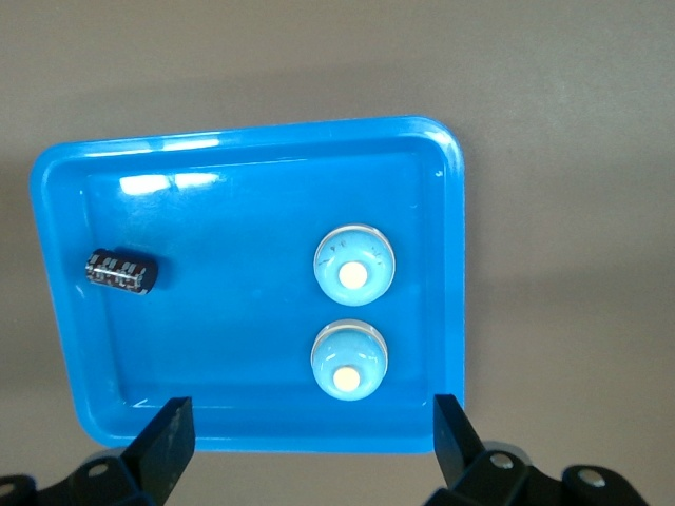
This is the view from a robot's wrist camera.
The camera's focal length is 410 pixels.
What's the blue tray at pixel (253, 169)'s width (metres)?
0.332
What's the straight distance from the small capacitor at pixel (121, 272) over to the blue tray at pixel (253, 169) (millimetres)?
134
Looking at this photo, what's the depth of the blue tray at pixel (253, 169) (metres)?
0.326
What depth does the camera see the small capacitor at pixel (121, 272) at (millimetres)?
324
